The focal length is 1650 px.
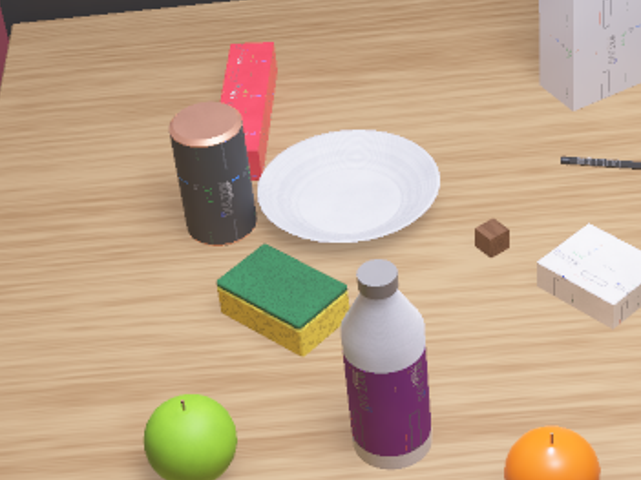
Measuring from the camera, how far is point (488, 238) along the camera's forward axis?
1464 millimetres

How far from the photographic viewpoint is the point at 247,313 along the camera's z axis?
1419 millimetres

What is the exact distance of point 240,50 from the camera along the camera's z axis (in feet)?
5.60

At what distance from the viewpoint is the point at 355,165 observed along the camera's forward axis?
159.0cm

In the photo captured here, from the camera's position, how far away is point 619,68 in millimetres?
1633

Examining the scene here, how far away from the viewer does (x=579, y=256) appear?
142.3 centimetres

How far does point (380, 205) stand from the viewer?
5.060 feet

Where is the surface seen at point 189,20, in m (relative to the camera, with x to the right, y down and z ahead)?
(-0.146, -0.243, 1.832)

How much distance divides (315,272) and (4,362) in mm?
281

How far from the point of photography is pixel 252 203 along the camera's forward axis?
1521mm

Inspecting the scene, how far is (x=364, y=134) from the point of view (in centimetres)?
159.9

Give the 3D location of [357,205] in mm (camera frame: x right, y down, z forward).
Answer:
(34, -32, 1546)

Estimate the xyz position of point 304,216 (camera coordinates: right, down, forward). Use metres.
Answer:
(-0.015, -0.022, 1.540)
